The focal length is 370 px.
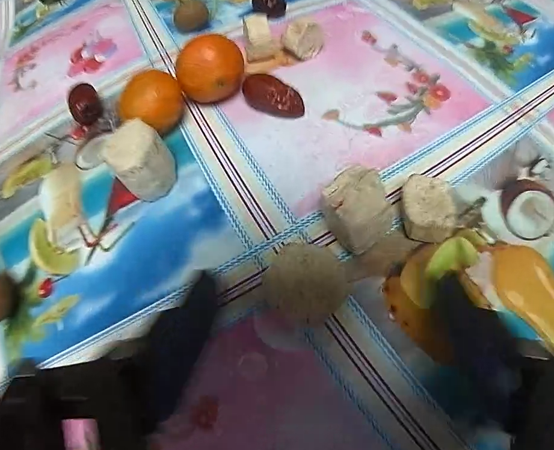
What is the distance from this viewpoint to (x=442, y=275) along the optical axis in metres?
0.118

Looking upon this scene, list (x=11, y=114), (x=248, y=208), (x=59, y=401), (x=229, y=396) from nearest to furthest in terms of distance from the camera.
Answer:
(x=59, y=401)
(x=229, y=396)
(x=248, y=208)
(x=11, y=114)

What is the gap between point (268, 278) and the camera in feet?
0.361

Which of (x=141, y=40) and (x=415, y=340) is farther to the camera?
(x=141, y=40)

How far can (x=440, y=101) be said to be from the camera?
15.8cm

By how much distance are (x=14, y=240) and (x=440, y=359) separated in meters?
0.182

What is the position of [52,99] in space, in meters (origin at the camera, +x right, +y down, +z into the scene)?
(-0.142, -0.070, 0.190)

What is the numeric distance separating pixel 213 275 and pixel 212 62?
0.288 ft

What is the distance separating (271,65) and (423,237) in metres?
0.118

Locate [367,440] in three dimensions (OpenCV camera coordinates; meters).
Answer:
(0.024, 0.066, 0.096)

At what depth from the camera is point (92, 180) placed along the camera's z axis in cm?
15.5

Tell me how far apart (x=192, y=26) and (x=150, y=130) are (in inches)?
4.13

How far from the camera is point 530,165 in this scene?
0.135m

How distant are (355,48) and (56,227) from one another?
0.577 feet

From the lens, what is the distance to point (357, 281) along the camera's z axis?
12.2 centimetres

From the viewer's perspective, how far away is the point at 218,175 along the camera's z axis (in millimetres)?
149

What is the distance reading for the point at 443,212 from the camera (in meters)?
0.117

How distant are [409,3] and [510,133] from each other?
0.125m

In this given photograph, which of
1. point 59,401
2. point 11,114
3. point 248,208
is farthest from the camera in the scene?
point 11,114

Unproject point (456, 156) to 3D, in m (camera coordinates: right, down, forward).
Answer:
(0.076, -0.028, 0.142)

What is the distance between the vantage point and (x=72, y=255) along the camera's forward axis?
13.8 cm

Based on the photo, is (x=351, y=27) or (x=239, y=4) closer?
(x=351, y=27)

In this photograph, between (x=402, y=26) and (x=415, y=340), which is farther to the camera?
(x=402, y=26)
